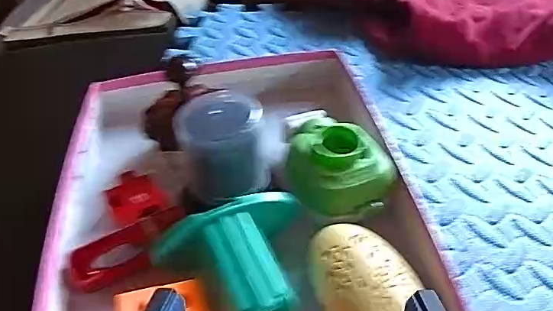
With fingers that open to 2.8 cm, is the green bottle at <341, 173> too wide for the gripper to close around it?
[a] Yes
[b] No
a
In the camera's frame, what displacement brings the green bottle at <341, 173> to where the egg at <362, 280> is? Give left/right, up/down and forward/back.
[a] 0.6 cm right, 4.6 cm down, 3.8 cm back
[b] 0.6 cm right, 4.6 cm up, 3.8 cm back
a
